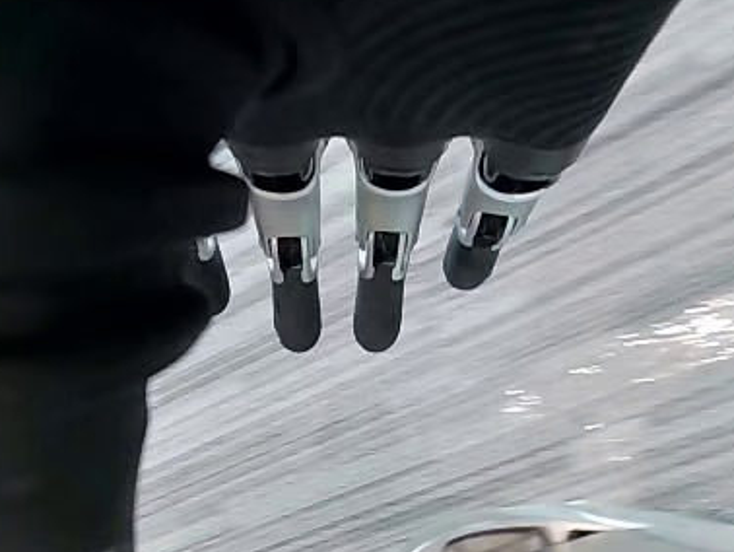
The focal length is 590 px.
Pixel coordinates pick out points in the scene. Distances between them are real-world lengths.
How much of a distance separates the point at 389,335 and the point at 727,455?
0.438m

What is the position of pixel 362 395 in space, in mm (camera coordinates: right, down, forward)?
(-6, 127, 614)

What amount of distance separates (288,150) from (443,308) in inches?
20.85

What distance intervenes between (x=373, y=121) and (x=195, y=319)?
33mm

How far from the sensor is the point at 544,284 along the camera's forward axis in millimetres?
575

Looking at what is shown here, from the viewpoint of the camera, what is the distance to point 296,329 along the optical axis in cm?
16.2

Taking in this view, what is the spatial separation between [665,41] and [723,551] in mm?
522

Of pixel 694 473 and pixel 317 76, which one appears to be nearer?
pixel 317 76

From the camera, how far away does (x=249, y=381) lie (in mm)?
678

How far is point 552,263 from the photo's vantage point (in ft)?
1.902

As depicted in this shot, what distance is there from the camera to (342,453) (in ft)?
1.971

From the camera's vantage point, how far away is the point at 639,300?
0.538 meters

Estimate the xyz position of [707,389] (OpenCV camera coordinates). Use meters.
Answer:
(0.285, 0.096, 0.495)

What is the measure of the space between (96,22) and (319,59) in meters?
0.023

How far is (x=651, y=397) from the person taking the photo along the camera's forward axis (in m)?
0.507

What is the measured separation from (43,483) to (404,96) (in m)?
0.054

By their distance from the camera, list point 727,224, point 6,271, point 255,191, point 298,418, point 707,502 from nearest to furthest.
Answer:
point 6,271, point 255,191, point 707,502, point 727,224, point 298,418

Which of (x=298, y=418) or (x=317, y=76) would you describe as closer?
(x=317, y=76)

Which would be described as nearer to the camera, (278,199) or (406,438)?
(278,199)

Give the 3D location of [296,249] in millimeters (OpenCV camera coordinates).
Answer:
(-16, -6, 136)

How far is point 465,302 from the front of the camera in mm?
602

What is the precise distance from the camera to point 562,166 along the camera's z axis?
107mm

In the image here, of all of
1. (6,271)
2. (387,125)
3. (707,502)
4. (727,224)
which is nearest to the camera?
(6,271)
